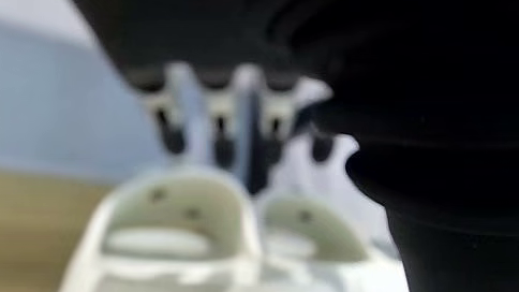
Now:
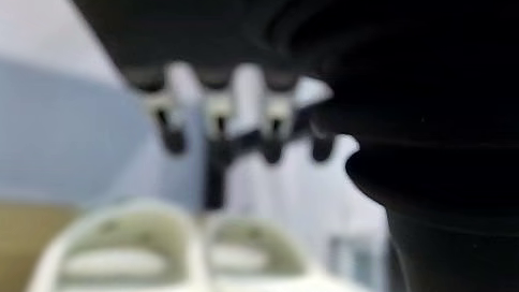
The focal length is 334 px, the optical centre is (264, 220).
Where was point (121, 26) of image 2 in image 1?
on the gripper
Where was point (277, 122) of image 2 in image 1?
on the gripper
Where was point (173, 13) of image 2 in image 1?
on the gripper
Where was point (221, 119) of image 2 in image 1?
on the gripper
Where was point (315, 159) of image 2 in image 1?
on the gripper
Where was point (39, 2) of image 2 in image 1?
out of view
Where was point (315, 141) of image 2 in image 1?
on the gripper
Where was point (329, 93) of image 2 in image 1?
on the gripper
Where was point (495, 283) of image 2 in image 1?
on the gripper
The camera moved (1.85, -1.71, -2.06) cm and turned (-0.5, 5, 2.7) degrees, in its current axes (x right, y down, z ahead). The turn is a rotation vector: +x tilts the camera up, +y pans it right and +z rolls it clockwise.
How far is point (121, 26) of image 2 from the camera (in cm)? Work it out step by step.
In image 1: it moves with the camera, so can't triangulate
Depth by eye ≈ 8.4 cm
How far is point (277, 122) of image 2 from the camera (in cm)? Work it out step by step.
In image 1: it moves with the camera, so can't triangulate
Depth by eye ≈ 16.4 cm
